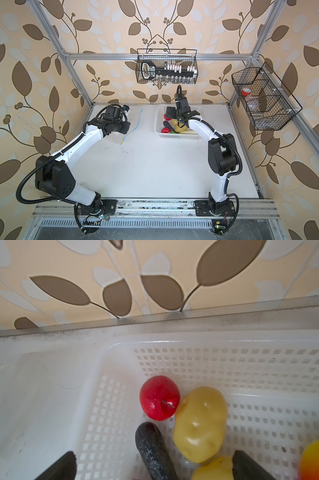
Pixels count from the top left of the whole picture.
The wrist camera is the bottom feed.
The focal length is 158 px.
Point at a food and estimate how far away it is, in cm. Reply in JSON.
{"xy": [199, 424], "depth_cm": 19.6}
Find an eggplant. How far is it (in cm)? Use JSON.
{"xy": [158, 463], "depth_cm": 20.9}
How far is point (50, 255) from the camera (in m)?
0.277
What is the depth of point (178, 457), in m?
0.238
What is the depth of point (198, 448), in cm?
19.4
